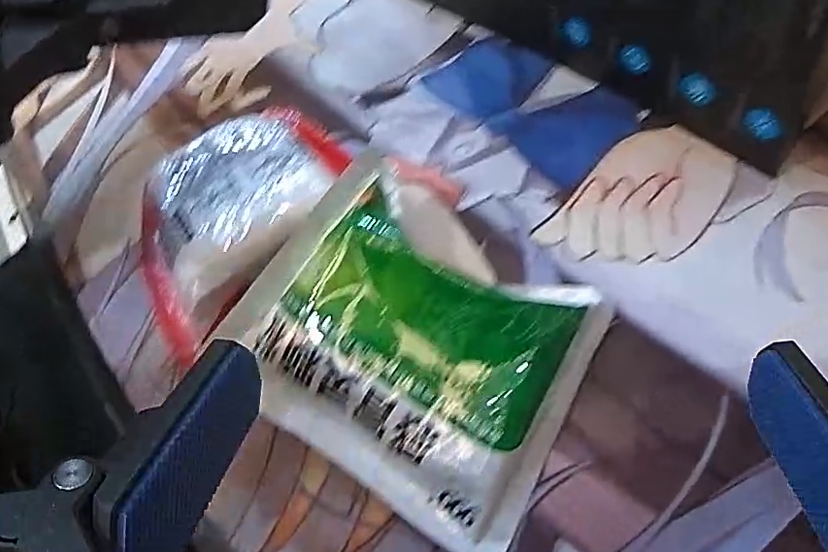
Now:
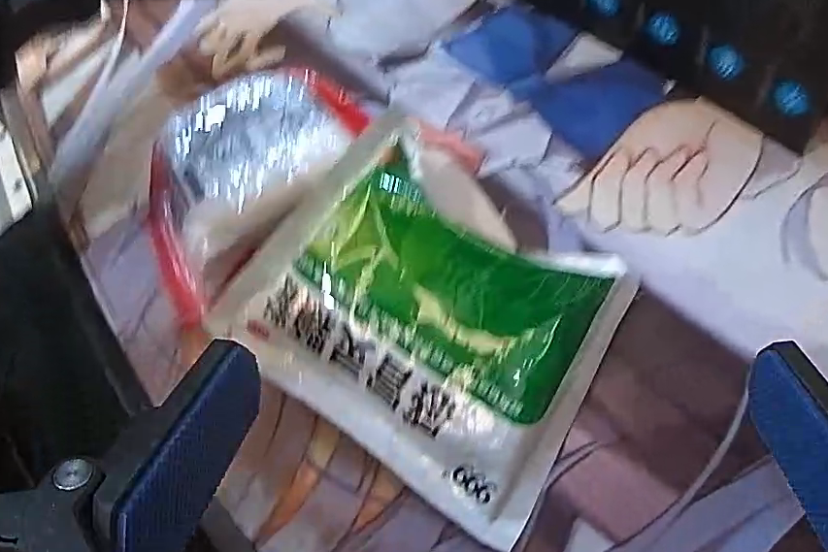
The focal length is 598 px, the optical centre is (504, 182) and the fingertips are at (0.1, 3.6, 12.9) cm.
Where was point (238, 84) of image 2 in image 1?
[223, 127]
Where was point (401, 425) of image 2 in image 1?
[386, 454]
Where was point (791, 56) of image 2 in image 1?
[760, 84]
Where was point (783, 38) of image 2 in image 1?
[752, 66]
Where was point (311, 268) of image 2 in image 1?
[296, 305]
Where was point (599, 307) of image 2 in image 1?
[574, 336]
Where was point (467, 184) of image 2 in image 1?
[447, 218]
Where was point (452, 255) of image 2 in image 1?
[430, 291]
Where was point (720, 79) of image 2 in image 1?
[692, 106]
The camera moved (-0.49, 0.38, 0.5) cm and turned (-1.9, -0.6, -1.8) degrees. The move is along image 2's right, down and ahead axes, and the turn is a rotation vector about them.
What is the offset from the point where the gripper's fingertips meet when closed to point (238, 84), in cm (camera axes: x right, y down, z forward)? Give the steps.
Same point in image 1: (223, 127)
Lens distortion: too large to triangulate
Estimated depth ≈ 16.3 cm
Right of the camera ≈ -7.9 cm
Down from the camera ≈ -2.9 cm
Offset = (right, down, depth) − fingertips = (-7.9, -2.9, 16.3) − (0.1, 3.6, 12.9) = (-8.0, -6.5, 3.4) cm
If I closed now, would that point be between the fingertips? no
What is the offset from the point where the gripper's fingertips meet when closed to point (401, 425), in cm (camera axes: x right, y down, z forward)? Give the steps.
Same point in image 1: (386, 454)
Lens distortion: too large to triangulate
Estimated depth ≈ 12.1 cm
Right of the camera ≈ -2.2 cm
Down from the camera ≈ 5.3 cm
Offset = (right, down, depth) − fingertips = (-2.2, 5.3, 12.1) − (0.1, 3.6, 12.9) = (-2.3, 1.7, -0.8) cm
If I closed now, would that point be between the fingertips? maybe
